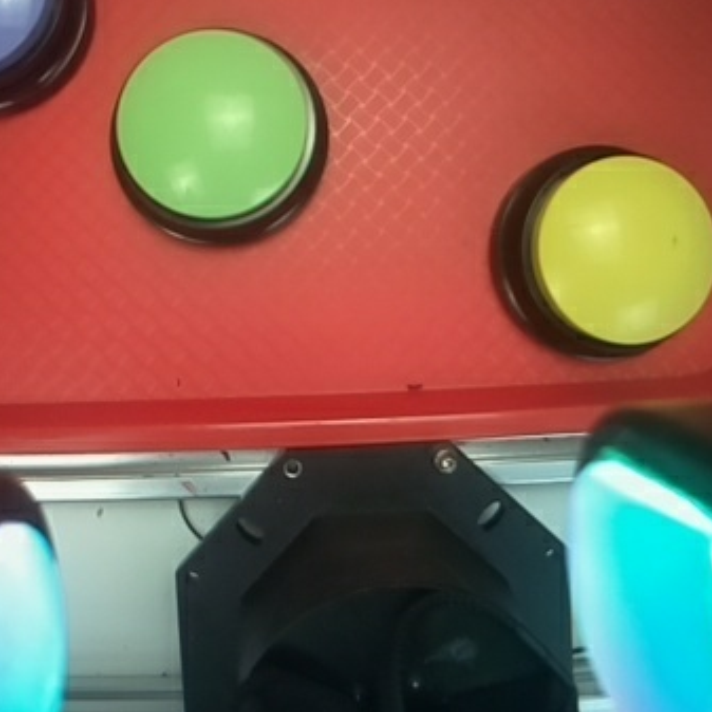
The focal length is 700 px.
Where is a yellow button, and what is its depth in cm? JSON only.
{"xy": [626, 239], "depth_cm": 25.4}
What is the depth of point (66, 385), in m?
0.284
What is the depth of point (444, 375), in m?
0.288
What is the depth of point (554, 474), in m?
0.286
